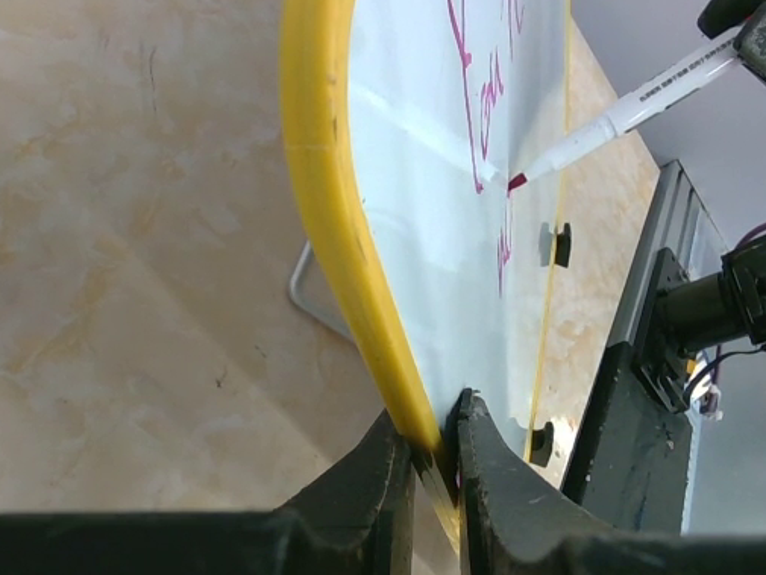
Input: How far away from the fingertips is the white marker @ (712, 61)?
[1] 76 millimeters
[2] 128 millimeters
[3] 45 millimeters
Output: 2
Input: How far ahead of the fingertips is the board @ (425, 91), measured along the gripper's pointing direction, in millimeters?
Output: 10 millimeters.
